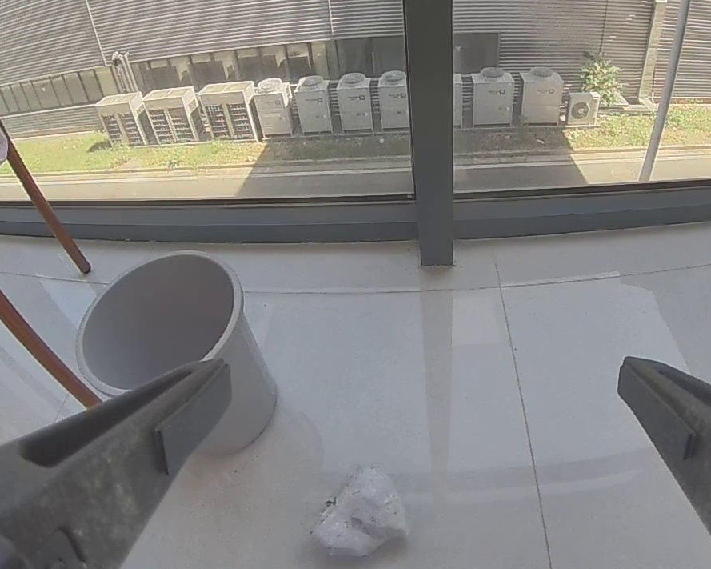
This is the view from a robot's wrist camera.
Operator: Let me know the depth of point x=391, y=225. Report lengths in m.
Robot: Its depth is about 0.848 meters.
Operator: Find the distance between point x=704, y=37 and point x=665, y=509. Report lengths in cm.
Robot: Approximately 81.7 centimeters.
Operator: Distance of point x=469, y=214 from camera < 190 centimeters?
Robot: Yes.
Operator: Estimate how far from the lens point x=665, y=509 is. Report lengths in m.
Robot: That's 0.450 meters.
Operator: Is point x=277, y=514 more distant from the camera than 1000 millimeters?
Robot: No.
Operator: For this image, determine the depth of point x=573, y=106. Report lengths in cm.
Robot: It's about 68.6 centimeters away.
